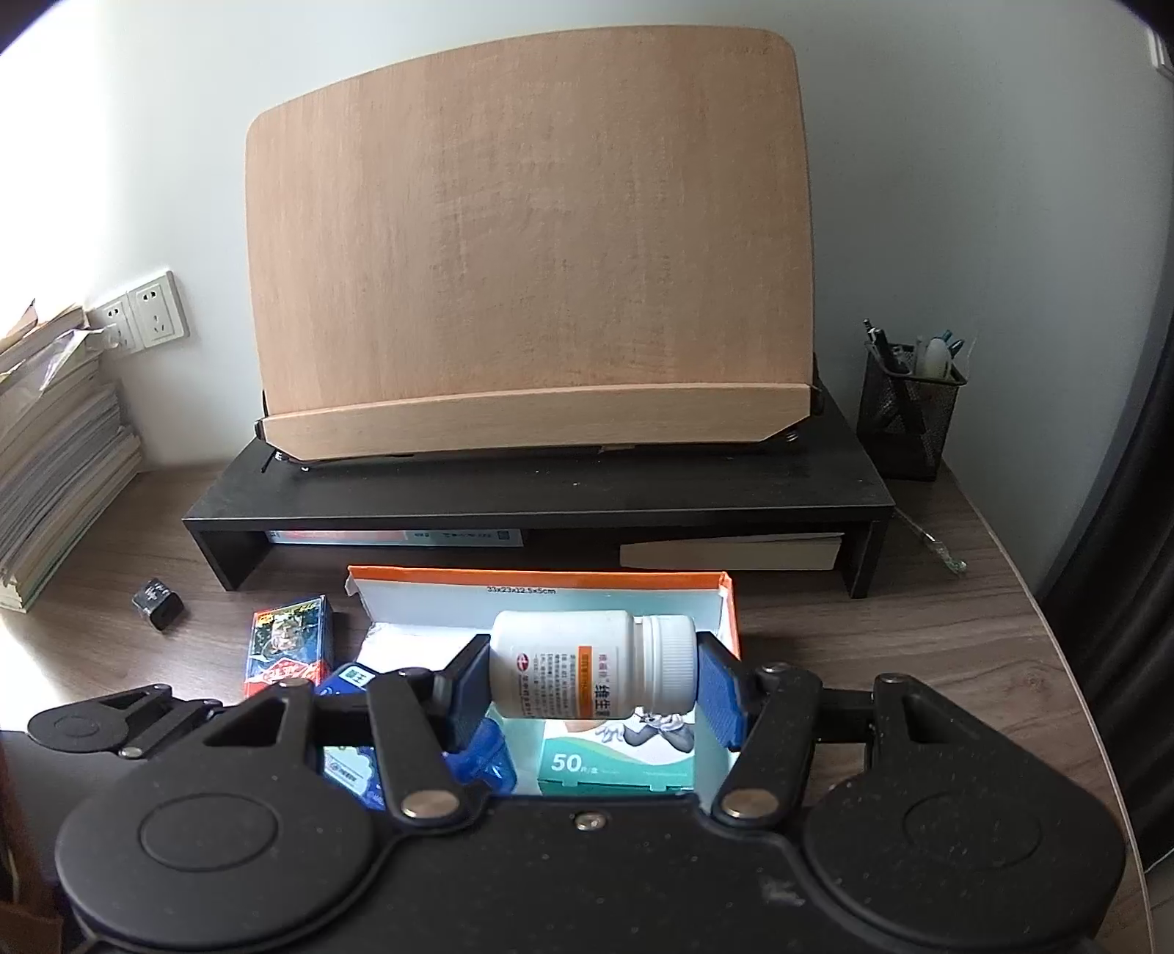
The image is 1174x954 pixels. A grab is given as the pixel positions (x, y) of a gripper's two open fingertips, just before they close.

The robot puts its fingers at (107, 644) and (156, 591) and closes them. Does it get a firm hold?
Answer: No

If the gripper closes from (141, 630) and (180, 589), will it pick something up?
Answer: Yes

